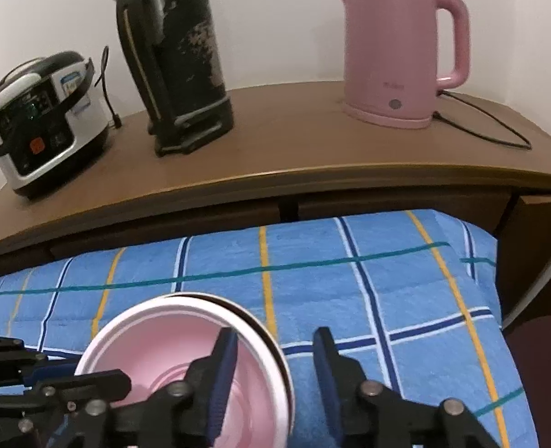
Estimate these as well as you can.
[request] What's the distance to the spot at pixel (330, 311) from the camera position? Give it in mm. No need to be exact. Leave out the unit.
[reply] 199
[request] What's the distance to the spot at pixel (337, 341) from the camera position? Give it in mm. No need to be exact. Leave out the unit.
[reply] 182
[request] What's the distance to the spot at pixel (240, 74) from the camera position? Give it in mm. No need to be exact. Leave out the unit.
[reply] 549
